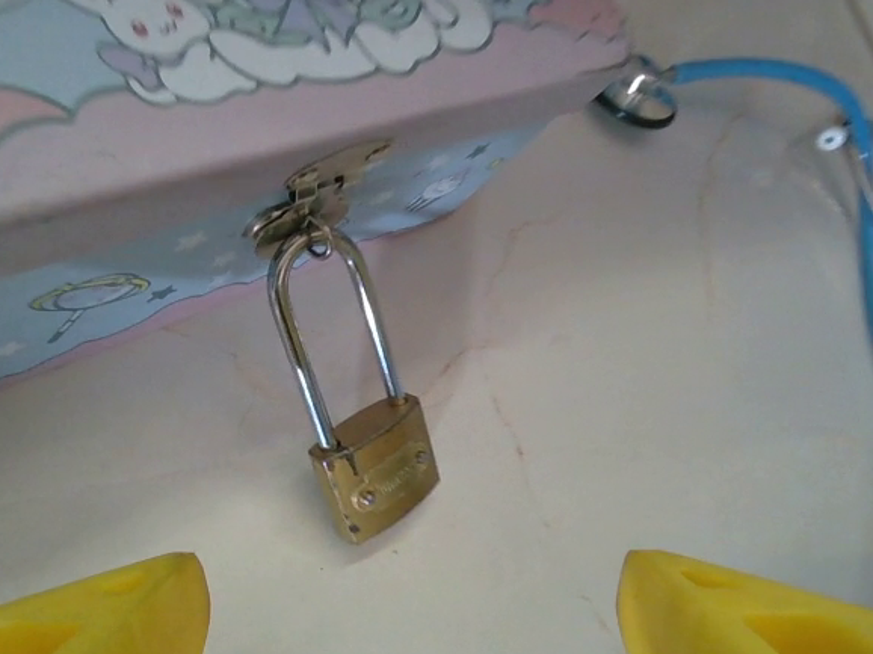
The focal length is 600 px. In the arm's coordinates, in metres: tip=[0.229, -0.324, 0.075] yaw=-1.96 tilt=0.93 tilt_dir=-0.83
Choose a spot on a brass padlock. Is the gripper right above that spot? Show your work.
Brass padlock: at (375, 470)
Spot straight below the gripper: (293, 584)
Gap right in the image: about 0.011 m
Gap up in the image: about 0.025 m
Image right, in the arm's axes = (cos(yaw), sin(yaw)) = (cos(-1.96), sin(-1.96)) = (-0.379, -0.925)
Image up, in the arm's axes = (-sin(yaw), cos(yaw)) = (0.925, -0.379)
Move = gap right * image right + gap up * image up = 0.011 * (-0.379, -0.925) + 0.025 * (0.925, -0.379) = (0.019, -0.020) m
New position = tip + move = (0.229, -0.324) + (0.019, -0.020) = (0.248, -0.344) m
Distance to move = sqrt(0.019^2 + (-0.020)^2) = 0.028 m
Lined up (within 0.02 m)? 0.028 >= 0.02, so no
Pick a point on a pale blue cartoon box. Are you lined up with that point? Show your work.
Pale blue cartoon box: at (147, 136)
Spot straight below the gripper: (293, 584)
Gap right in the image: about -0.049 m
Gap up in the image: about 0.053 m
Image right, in the arm's axes = (cos(yaw), sin(yaw)) = (cos(-1.96), sin(-1.96)) = (-0.379, -0.925)
Image up, in the arm's axes = (-sin(yaw), cos(yaw)) = (0.925, -0.379)
Move = gap right * image right + gap up * image up = -0.049 * (-0.379, -0.925) + 0.053 * (0.925, -0.379) = (0.068, 0.025) m
New position = tip + move = (0.229, -0.324) + (0.068, 0.025) = (0.297, -0.299) m
Distance to move = sqrt(0.068^2 + 0.025^2) = 0.072 m
Lined up (within 0.02 m)? 0.072 >= 0.02, so no
